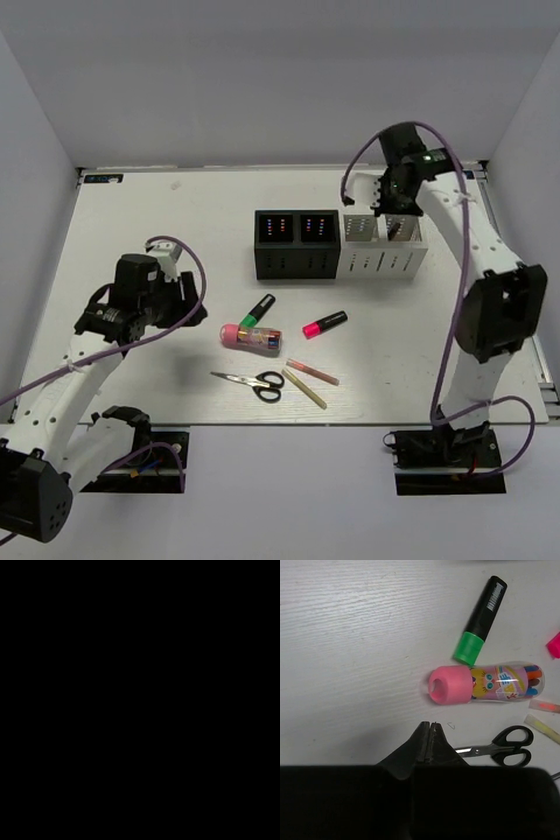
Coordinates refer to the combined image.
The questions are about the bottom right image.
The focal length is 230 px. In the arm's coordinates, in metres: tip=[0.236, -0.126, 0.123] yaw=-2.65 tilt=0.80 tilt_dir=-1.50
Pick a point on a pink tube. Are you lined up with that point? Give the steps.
Pink tube: pixel (484, 682)
Going straight down, the gripper lands at: (394, 701)
Gap right in the image ≈ 0.087 m
Gap up in the image ≈ 0.021 m
Image right, in the arm's axes = (cos(yaw), sin(yaw)) = (cos(-2.65), sin(-2.65)) = (-0.882, -0.472)
Image up, in the arm's axes = (-sin(yaw), cos(yaw)) = (0.472, -0.882)
Move = gap right × image right + gap up × image up = 0.087 × (-0.882, -0.472) + 0.021 × (0.472, -0.882) = (-0.067, -0.060) m
Goal = tip + move = (0.236, -0.126) + (-0.067, -0.060) = (0.169, -0.186) m
Length of the move = √((-0.067)² + (-0.060)²) = 0.090 m
Lined up (within 0.02 m)? 0.090 ≥ 0.02, so no
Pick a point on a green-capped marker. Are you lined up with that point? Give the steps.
Green-capped marker: pixel (479, 620)
Going straight down, the gripper lands at: (394, 701)
Gap right in the image ≈ 0.093 m
Gap up in the image ≈ 0.090 m
Image right, in the arm's axes = (cos(yaw), sin(yaw)) = (cos(-2.65), sin(-2.65)) = (-0.882, -0.472)
Image up, in the arm's axes = (-sin(yaw), cos(yaw)) = (0.472, -0.882)
Move = gap right × image right + gap up × image up = 0.093 × (-0.882, -0.472) + 0.090 × (0.472, -0.882) = (-0.040, -0.123) m
Goal = tip + move = (0.236, -0.126) + (-0.040, -0.123) = (0.196, -0.249) m
Length of the move = √((-0.040)² + (-0.123)²) = 0.129 m
Lined up (within 0.02 m)? 0.129 ≥ 0.02, so no
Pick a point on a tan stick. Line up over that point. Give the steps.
Tan stick: pixel (551, 732)
Going straight down, the gripper lands at: (394, 701)
Gap right in the image ≈ 0.225 m
Gap up in the image ≈ -0.058 m
Image right, in the arm's axes = (cos(yaw), sin(yaw)) = (cos(-2.65), sin(-2.65)) = (-0.882, -0.472)
Image up, in the arm's axes = (-sin(yaw), cos(yaw)) = (0.472, -0.882)
Move = gap right × image right + gap up × image up = 0.225 × (-0.882, -0.472) + (-0.058) × (0.472, -0.882) = (-0.226, -0.055) m
Goal = tip + move = (0.236, -0.126) + (-0.226, -0.055) = (0.010, -0.181) m
Length of the move = √((-0.226)² + (-0.055)²) = 0.233 m
Already lined up (within 0.02 m)? 0.233 ≥ 0.02, so no
